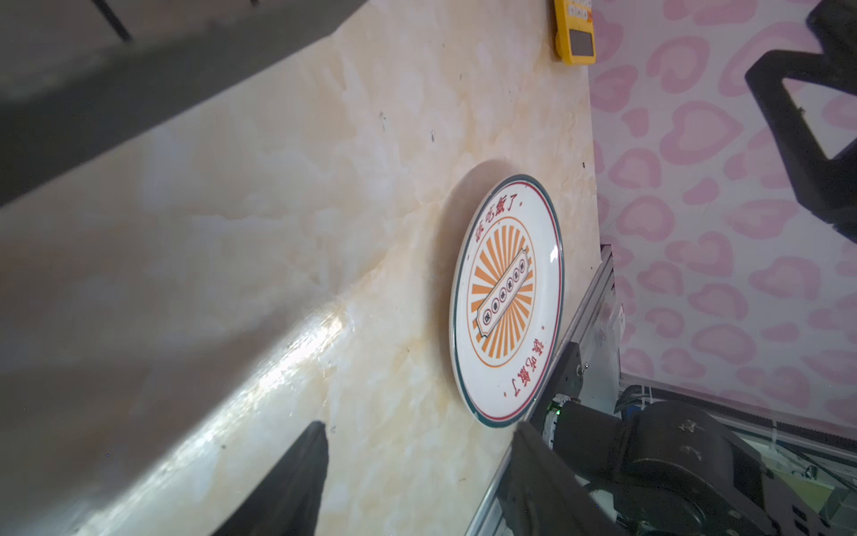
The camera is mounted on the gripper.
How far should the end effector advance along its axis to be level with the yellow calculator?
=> 29.3cm.
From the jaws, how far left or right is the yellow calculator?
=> Right by 15.9cm.
